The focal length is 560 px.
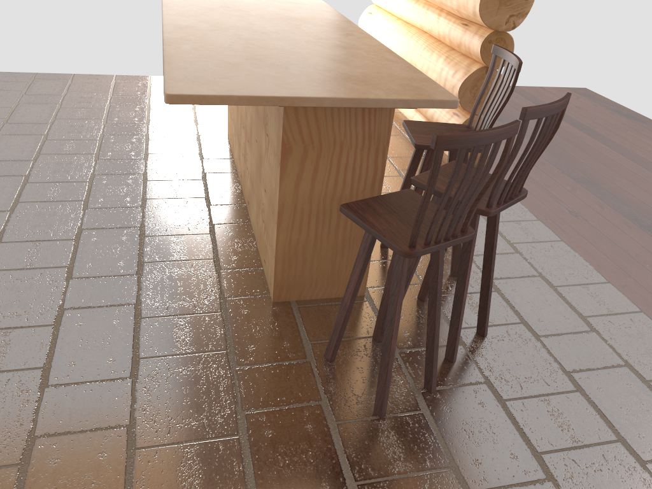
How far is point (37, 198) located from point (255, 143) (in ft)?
5.28

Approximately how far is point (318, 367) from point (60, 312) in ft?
4.43

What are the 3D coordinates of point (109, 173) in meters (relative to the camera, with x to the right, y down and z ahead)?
(-1.64, -0.54, 4.28)

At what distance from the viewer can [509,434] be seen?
2.47 metres

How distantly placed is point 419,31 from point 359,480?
4.75 m

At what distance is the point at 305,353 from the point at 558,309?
61.6 inches

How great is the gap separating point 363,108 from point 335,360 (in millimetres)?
1217

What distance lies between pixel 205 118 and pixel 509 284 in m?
3.39

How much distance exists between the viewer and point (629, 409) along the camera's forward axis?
267 centimetres

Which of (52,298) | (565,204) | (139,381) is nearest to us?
(139,381)

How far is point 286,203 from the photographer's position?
2.81 m

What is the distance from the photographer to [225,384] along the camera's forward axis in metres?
2.56

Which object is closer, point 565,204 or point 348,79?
point 348,79

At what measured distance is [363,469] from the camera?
224 centimetres

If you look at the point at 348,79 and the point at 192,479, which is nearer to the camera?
the point at 192,479

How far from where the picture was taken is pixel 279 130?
2.66m

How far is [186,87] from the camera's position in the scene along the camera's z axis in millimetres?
2141

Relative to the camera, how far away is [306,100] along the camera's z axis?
2.19 metres

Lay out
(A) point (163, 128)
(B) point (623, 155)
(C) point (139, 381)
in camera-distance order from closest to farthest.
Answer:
(C) point (139, 381) < (A) point (163, 128) < (B) point (623, 155)

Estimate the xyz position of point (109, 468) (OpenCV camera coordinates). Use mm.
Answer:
(-822, 851, 2140)

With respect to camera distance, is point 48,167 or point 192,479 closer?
point 192,479

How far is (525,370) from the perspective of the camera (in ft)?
9.29

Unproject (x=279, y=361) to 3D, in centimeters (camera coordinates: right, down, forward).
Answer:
(-22, 57, 272)
